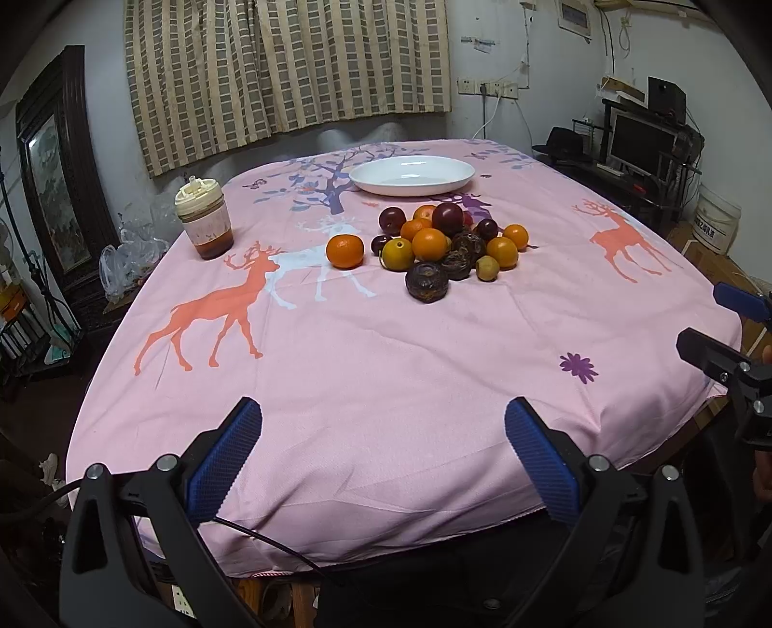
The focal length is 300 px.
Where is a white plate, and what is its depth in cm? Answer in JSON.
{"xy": [419, 175], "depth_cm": 60.5}
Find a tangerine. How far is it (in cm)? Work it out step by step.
Location: (344, 249)
Edge pixels: (326, 251), (364, 251)
Apparent size = 364 - 326 = 38 px
Physical size ~ 4.4 cm
Distance from the camera = focal length * physical size / apparent size = 300 * 4.4 / 38 = 34.7 cm
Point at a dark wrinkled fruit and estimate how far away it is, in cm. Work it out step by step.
Location: (424, 280)
Edge pixels: (406, 282), (448, 282)
Apparent size = 448 - 406 = 42 px
Physical size ~ 4.2 cm
Distance from the camera = focal length * physical size / apparent size = 300 * 4.2 / 42 = 30.0 cm
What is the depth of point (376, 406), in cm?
20.2
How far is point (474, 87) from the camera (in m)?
1.063
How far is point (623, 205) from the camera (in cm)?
83.1
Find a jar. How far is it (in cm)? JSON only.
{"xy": [199, 201], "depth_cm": 36.0}
